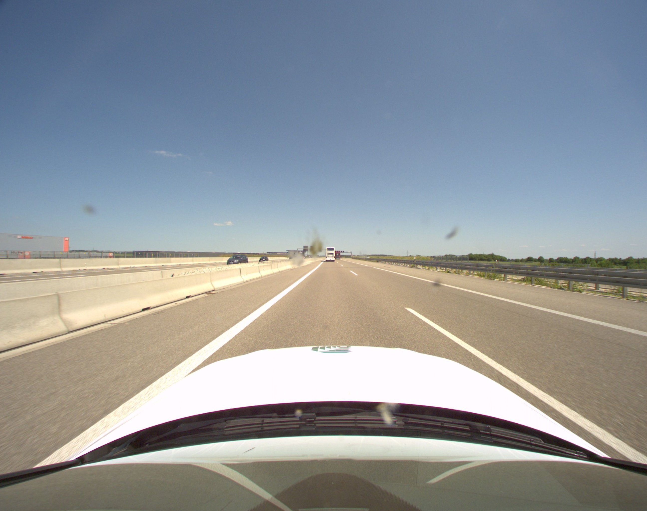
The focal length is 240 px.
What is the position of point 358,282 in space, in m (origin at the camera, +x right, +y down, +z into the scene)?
(1.73, 1.63, 13.94)

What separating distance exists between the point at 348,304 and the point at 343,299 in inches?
32.7

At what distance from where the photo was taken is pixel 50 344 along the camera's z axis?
173 inches

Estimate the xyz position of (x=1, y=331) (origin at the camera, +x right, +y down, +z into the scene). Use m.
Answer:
(-5.42, 1.26, 4.02)

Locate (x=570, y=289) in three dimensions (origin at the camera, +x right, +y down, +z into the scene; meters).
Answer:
(10.82, 1.54, 10.81)

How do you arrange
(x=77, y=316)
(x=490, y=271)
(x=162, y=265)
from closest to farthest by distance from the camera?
(x=77, y=316) < (x=490, y=271) < (x=162, y=265)

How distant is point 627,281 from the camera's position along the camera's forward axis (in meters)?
8.54

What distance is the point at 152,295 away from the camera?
24.3ft

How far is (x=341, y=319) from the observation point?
19.4 feet

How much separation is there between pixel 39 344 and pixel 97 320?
1.18m

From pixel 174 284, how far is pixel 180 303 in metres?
0.73

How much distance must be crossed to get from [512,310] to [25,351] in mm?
10423

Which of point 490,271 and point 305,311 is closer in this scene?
point 305,311

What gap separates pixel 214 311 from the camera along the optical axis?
6.85 m

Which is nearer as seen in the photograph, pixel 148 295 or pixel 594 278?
pixel 148 295

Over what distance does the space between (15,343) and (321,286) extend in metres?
9.57

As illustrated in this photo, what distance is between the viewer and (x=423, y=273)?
836 inches

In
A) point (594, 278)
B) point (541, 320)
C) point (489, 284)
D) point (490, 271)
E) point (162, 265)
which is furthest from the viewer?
point (162, 265)

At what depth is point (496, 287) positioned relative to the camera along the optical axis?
1157 cm

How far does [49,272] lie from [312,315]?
29186 mm

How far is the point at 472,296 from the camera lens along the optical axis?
887 centimetres

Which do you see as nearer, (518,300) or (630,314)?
(630,314)

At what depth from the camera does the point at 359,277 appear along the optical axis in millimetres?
17216
